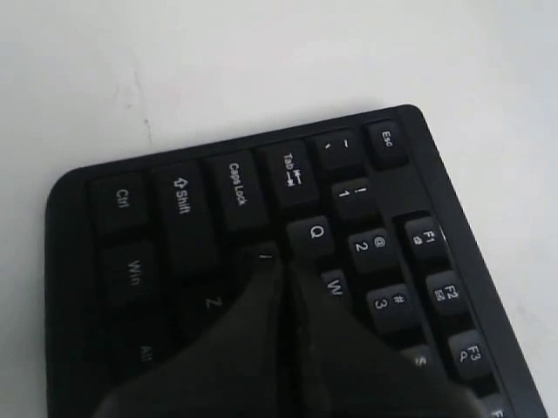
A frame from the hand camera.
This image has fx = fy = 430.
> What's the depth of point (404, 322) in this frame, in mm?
134
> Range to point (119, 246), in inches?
5
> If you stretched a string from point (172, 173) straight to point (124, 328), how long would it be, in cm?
5
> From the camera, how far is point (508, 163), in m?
0.18
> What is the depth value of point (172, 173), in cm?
14
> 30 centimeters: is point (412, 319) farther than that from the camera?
no
